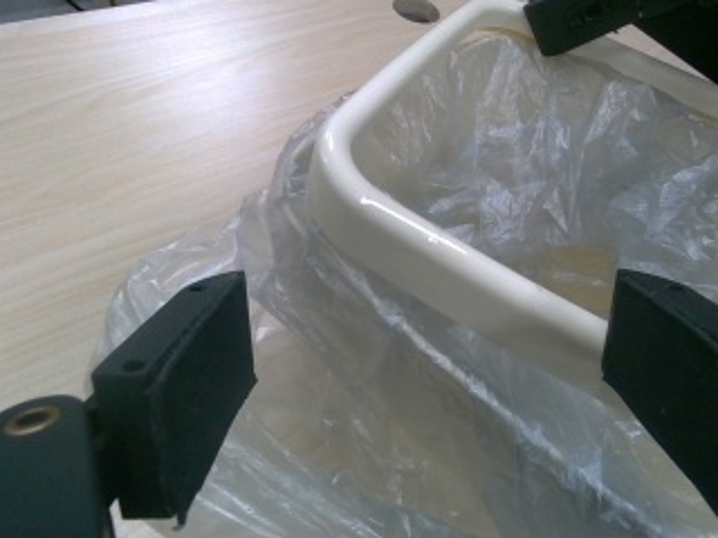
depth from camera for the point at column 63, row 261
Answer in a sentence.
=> It's about 27.6 cm away.
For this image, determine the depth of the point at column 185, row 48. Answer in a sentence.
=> It's roughly 39.6 cm from the lens.
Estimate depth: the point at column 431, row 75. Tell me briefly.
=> 18.7 cm or so.
